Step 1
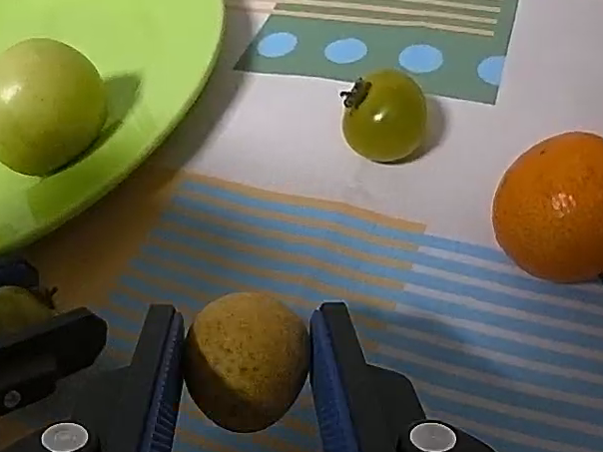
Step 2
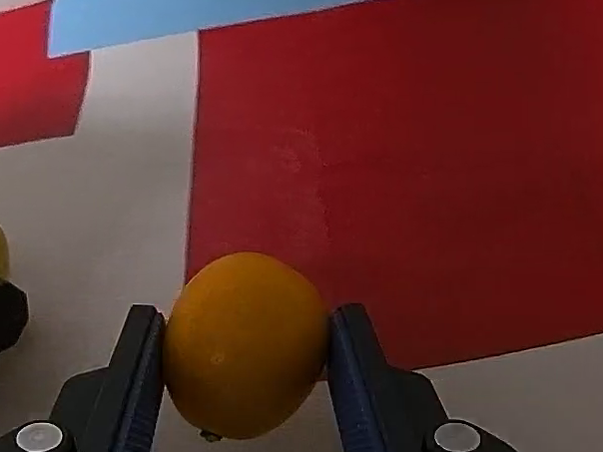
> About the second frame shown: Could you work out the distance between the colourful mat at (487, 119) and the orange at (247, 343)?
~12.5 centimetres
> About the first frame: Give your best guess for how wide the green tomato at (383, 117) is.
~2.7 centimetres
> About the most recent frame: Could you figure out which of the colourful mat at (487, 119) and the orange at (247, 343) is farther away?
The colourful mat
